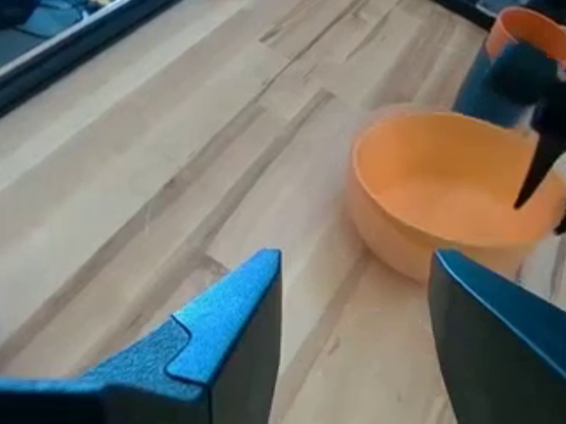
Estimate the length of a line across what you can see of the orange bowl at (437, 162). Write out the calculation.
Real size ≈ 17.5 cm
Opposite edges: (346, 197), (565, 197)
Size in pixels = 565 - 346 = 219 px
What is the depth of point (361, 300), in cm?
44.9
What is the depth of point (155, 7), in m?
0.595
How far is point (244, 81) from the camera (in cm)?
57.3
